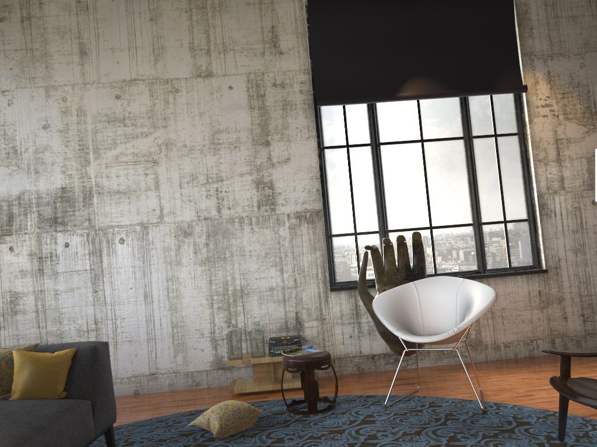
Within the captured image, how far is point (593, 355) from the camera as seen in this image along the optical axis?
3118 mm

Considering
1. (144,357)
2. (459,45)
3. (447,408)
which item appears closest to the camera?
(447,408)

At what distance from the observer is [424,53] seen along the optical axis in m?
6.06

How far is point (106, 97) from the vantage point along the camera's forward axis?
5.86 m

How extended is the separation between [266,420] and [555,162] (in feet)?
14.6

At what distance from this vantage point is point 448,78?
6.04 meters

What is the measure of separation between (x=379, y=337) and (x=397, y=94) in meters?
2.77

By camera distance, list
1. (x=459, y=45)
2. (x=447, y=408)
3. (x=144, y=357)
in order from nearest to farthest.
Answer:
1. (x=447, y=408)
2. (x=144, y=357)
3. (x=459, y=45)

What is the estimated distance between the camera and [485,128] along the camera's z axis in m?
6.15

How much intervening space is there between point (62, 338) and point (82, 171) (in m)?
1.86

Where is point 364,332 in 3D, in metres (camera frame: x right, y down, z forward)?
(0.74, 1.04, 5.82)

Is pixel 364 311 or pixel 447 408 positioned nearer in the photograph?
pixel 447 408

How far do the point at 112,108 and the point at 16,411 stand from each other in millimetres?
4003

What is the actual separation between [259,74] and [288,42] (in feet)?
1.70

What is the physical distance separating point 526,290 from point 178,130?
4.38 metres

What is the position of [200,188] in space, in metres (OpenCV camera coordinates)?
(-1.11, -0.59, 5.84)

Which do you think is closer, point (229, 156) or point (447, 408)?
point (447, 408)

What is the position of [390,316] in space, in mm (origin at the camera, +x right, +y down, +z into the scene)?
(792, 663, 4456)

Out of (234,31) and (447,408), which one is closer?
(447,408)

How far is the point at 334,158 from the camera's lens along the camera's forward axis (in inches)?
238

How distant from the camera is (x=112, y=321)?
5692 millimetres

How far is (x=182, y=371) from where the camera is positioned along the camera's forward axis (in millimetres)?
5693

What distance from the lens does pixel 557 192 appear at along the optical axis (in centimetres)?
603
